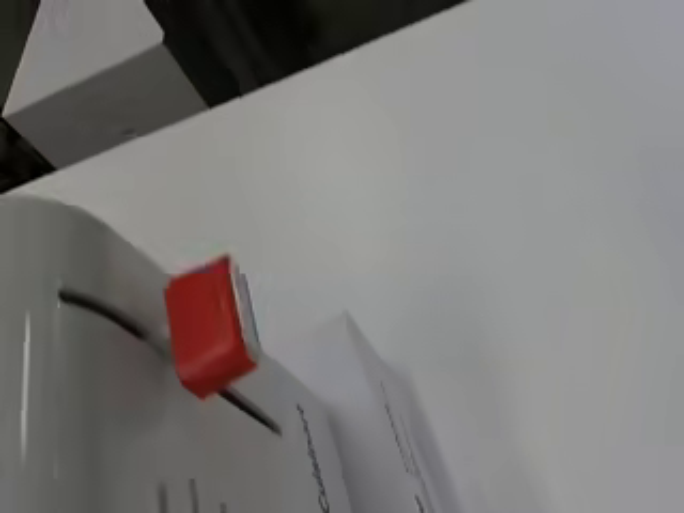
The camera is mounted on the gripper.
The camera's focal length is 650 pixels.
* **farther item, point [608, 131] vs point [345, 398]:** point [608, 131]
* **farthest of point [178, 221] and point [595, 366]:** point [178, 221]
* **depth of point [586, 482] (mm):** 295
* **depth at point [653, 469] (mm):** 288
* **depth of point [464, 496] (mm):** 311
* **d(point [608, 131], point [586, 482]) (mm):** 206
